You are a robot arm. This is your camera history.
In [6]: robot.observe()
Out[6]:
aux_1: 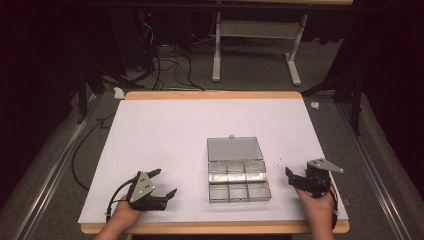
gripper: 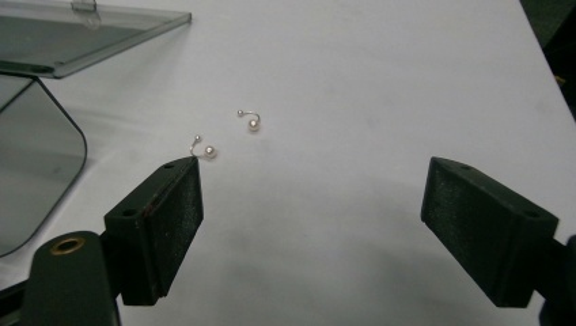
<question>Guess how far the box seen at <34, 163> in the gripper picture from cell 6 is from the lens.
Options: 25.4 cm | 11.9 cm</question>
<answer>11.9 cm</answer>
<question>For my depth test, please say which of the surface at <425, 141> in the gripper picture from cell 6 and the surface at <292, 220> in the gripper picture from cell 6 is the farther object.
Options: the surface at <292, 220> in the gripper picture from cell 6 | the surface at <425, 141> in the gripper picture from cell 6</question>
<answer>the surface at <425, 141> in the gripper picture from cell 6</answer>
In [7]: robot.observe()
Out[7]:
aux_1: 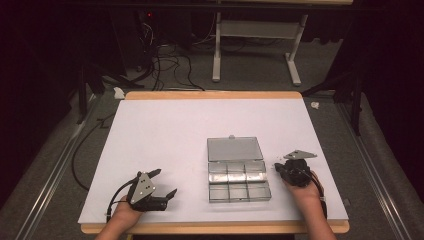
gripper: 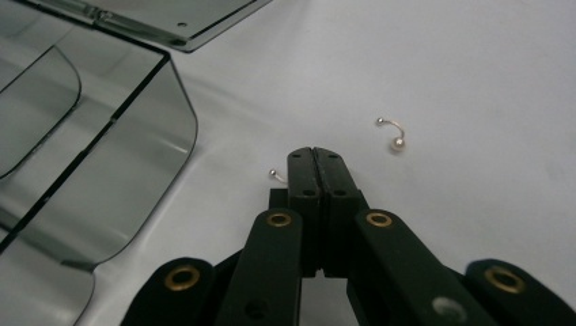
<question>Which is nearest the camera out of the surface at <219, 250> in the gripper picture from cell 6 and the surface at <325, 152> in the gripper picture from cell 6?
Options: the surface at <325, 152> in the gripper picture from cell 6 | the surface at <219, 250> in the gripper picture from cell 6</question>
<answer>the surface at <219, 250> in the gripper picture from cell 6</answer>
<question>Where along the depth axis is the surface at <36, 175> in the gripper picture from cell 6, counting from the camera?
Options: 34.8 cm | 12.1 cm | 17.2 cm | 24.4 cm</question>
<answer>12.1 cm</answer>
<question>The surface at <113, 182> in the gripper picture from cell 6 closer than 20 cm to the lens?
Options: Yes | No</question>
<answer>Yes</answer>
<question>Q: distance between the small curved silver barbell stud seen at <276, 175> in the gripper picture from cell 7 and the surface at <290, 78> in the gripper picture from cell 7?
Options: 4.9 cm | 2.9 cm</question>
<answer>4.9 cm</answer>
